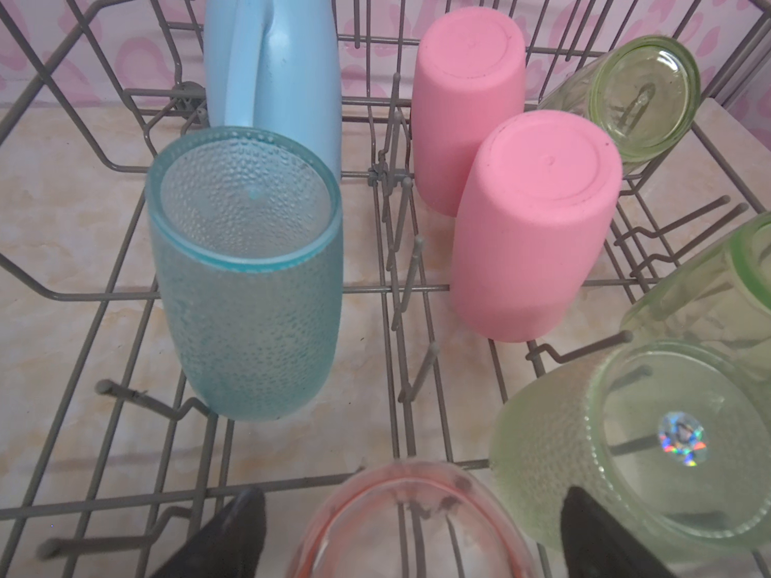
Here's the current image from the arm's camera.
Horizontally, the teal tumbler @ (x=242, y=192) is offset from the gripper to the left.
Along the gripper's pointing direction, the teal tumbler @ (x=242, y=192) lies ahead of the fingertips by 0.057 meters.
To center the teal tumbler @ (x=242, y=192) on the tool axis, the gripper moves 0.053 meters left and 0.069 meters up.
